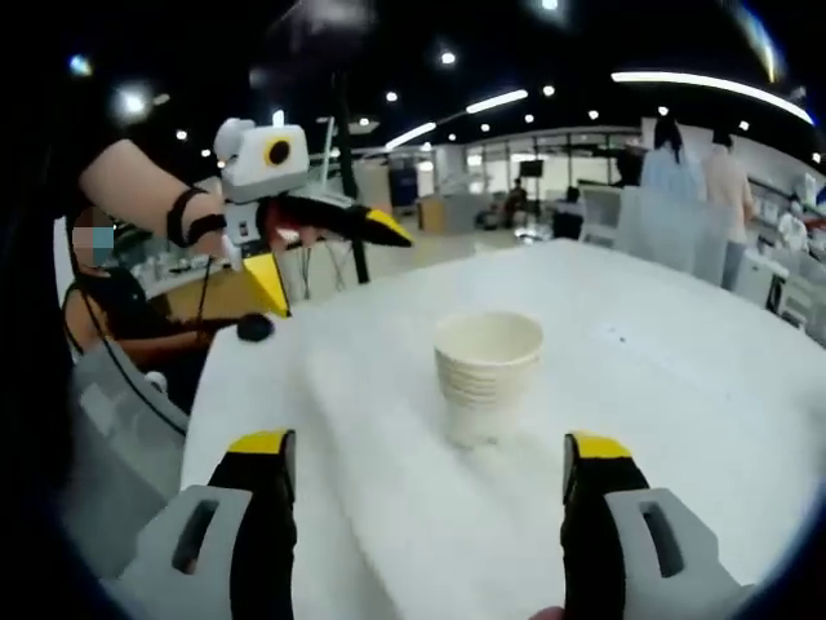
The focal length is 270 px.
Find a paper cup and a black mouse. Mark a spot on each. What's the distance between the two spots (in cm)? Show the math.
Paper cup: at (485, 349), depth ≈ 20.5 cm
Black mouse: at (256, 328), depth ≈ 43.1 cm
Gap in the image plane ≈ 35.7 cm
Depth gap = 43.1 − 20.5 = 22.6 cm
Distance = √(gap in the image plane² + depth gap²) = √(35.7² + 22.6²) = 42.3 cm
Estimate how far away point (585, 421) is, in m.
0.223
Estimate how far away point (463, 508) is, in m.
0.166
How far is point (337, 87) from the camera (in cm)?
51.7
